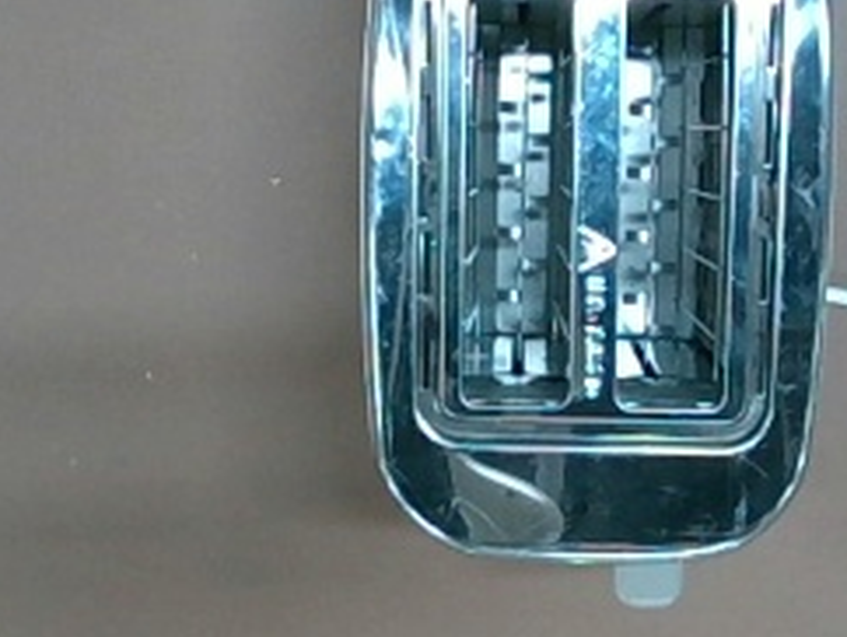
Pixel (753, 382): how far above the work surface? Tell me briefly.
Its height is 0.176 m.
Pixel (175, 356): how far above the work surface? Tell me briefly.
Its height is 0.000 m.
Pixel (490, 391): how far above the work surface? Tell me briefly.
Its height is 0.165 m.
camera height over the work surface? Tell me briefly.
It's 0.623 m up.
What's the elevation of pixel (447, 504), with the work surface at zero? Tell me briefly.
Its height is 0.178 m.
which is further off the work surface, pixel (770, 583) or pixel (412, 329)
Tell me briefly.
Pixel (412, 329) is higher.
